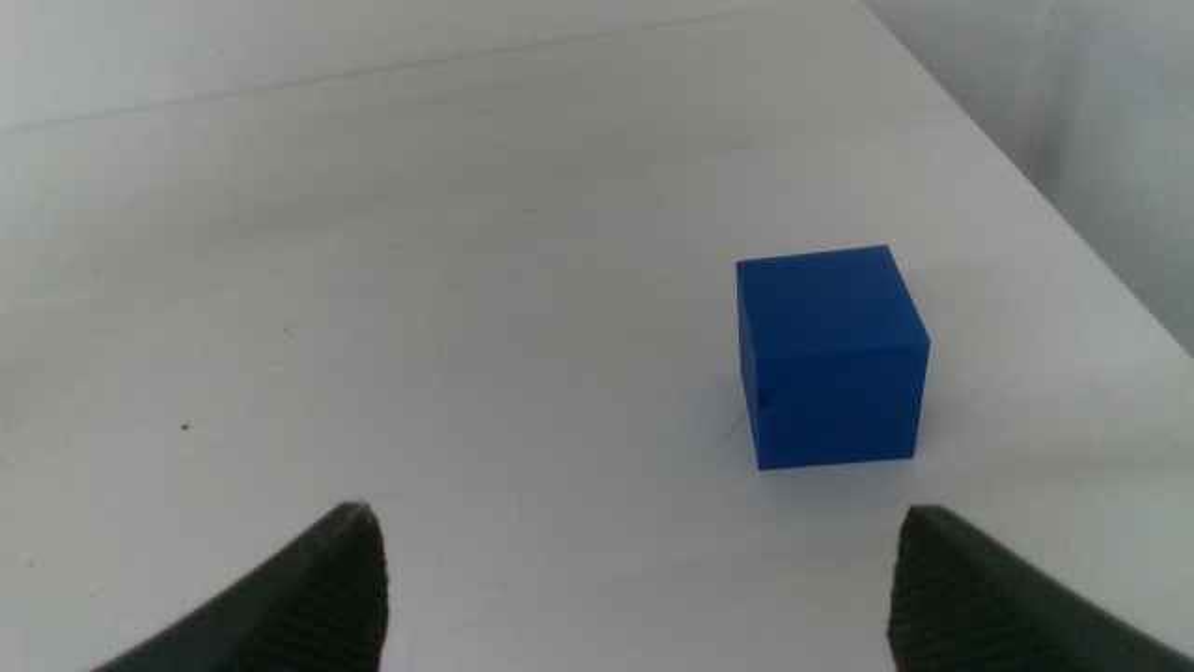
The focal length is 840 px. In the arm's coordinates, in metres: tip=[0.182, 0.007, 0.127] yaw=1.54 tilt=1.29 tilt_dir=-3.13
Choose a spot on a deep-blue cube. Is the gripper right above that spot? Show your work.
Deep-blue cube: pixel (831, 355)
Where the gripper would land: below the picture
Offset right in the picture ≈ 0.052 m
Offset up in the picture ≈ 0.120 m
Picture right, in the arm's axes = (cos(yaw), sin(yaw)) = (cos(1.54), sin(1.54)) = (0.031, 1.000)
Picture up, in the arm's axes = (-sin(yaw), cos(yaw)) = (-1.000, 0.031)
Move = offset right * picture right + offset up * picture up = 0.052 * (0.031, 1.000) + 0.120 * (-1.000, 0.031) = (-0.118, 0.056) m
Goal = tip + move = (0.182, 0.007) + (-0.118, 0.056) = (0.064, 0.063) m
Distance to move = sqrt((-0.118)^2 + 0.056^2) = 0.131 m
Lined up (within 0.02 m)? 0.131 >= 0.02, so no
